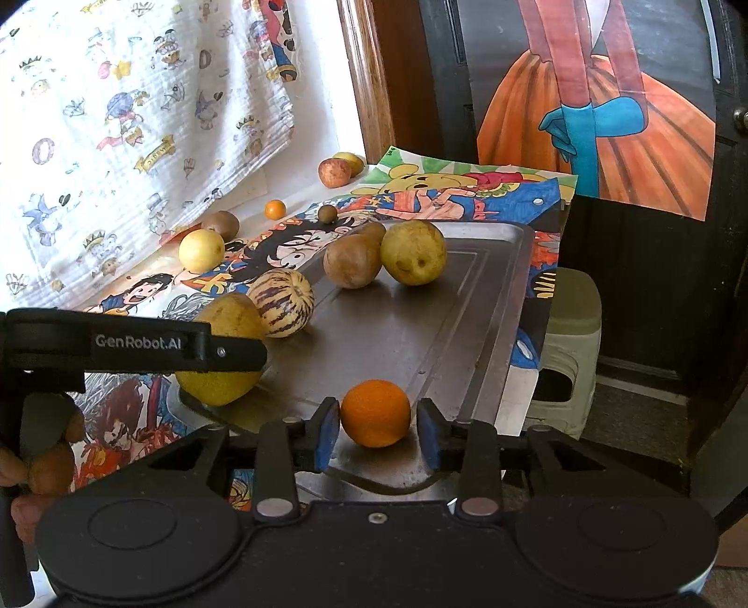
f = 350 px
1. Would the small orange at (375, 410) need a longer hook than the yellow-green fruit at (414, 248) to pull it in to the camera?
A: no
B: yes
A
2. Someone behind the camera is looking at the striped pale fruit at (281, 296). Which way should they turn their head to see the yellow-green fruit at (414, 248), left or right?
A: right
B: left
A
